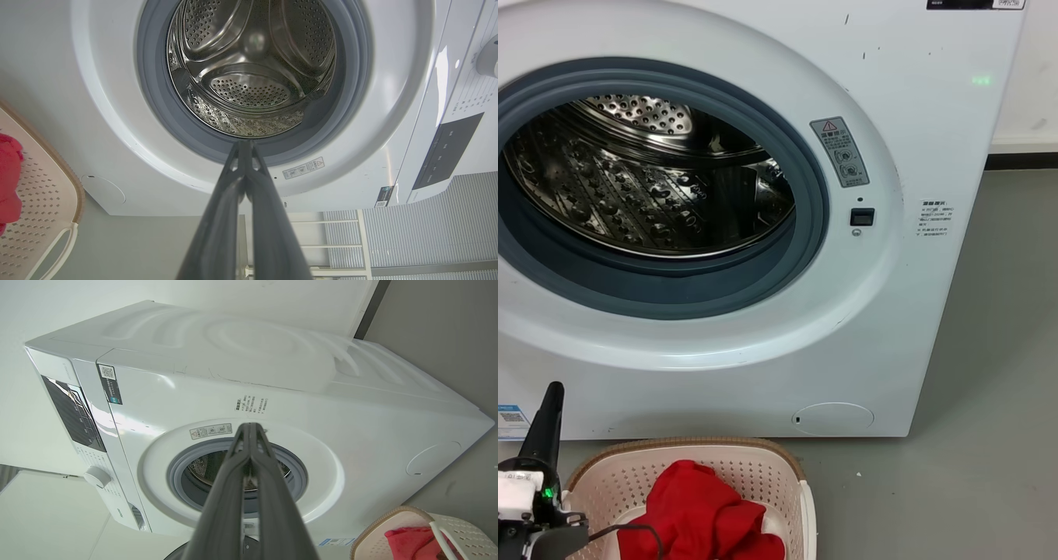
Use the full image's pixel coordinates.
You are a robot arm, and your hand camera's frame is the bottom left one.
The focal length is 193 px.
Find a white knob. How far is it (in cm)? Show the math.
Position in the image: (95, 476)
Edges: (87, 470), (106, 484)
Apparent size = sqrt((106 - 87)^2 + (484 - 470)^2) = 24 px
True size ≈ 5.3 cm
Depth = focal length * true size / apparent size = 193 * 5.3 / 24 = 42.6 cm
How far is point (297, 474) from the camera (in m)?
0.448
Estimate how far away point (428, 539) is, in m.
0.392
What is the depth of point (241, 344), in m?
0.429
